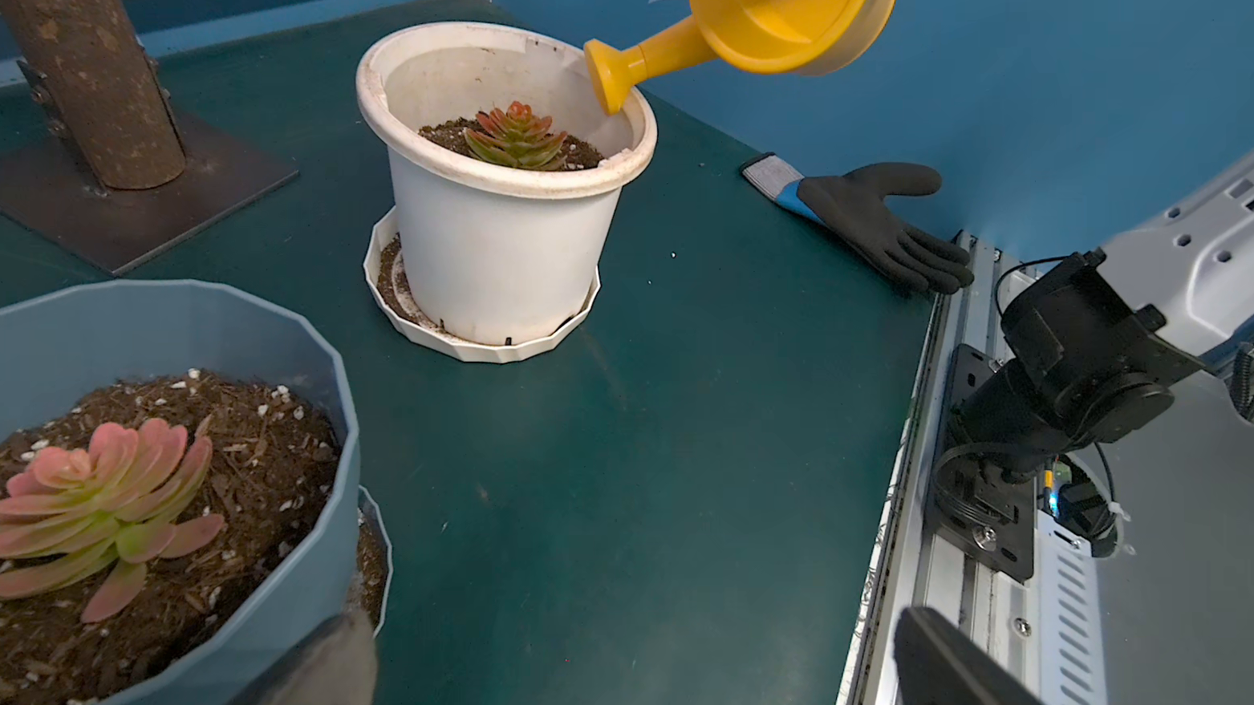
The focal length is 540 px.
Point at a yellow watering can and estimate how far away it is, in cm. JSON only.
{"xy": [783, 0], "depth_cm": 26.2}
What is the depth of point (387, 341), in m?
0.345
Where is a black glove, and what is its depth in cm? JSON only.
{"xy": [875, 216], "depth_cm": 53.8}
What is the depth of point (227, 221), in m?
0.376
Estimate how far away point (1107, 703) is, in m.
0.313
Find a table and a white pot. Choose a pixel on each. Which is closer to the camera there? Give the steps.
Table: at (667, 459), depth ≈ 34.2 cm
White pot: at (500, 256), depth ≈ 29.8 cm
Depths: 29.8 < 34.2
Answer: white pot
